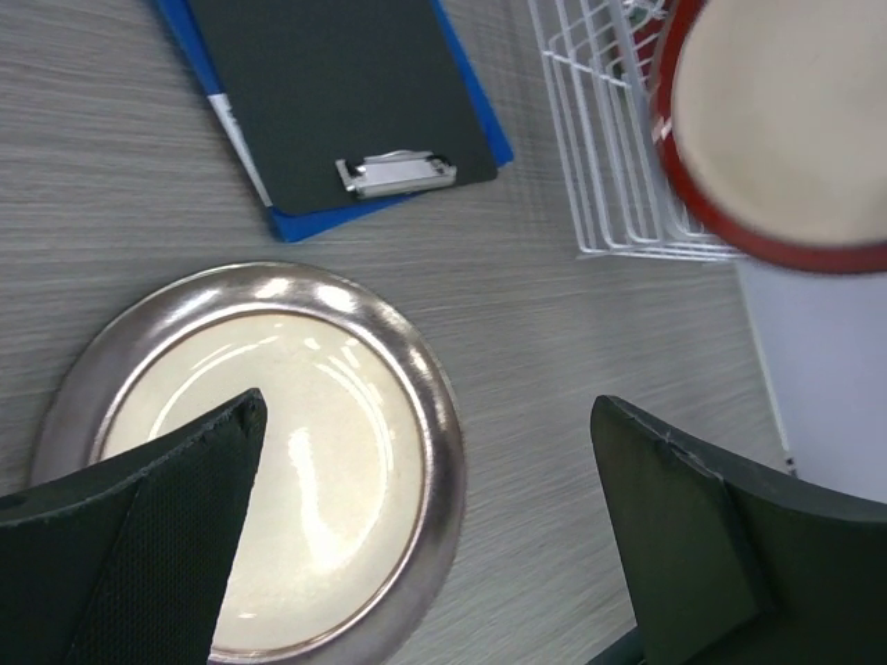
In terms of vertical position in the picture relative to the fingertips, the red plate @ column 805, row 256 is further up.
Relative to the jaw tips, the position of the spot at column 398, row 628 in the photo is lower.
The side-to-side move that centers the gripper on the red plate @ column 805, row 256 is 0.204 m to the right.
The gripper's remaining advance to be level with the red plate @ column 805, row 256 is 0.140 m.
